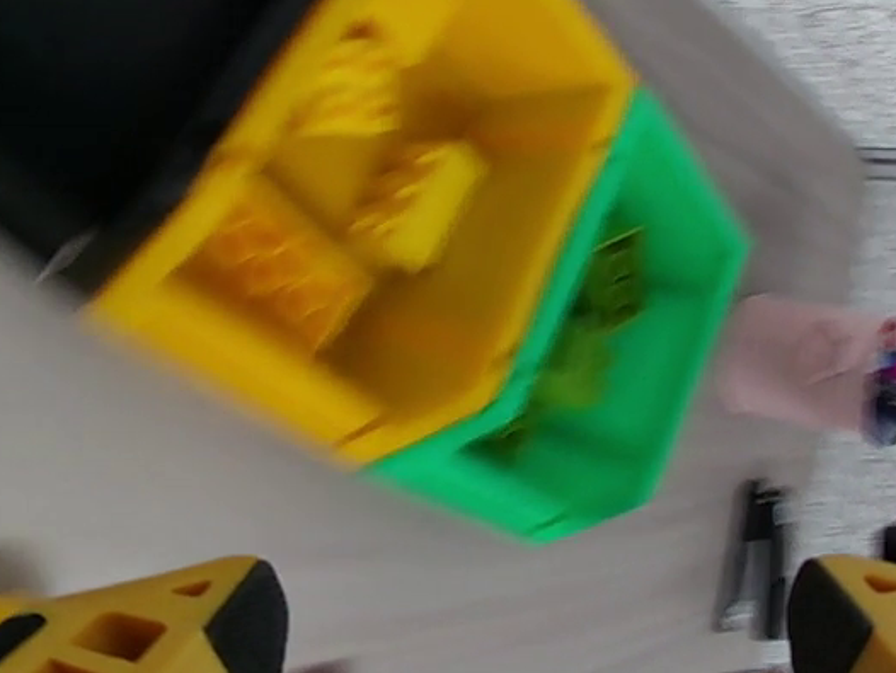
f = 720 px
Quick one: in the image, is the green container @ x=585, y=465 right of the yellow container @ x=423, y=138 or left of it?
right

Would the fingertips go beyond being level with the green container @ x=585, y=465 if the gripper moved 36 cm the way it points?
Yes

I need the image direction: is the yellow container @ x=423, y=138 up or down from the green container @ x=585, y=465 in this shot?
up

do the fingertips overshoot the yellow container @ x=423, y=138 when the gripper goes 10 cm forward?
No

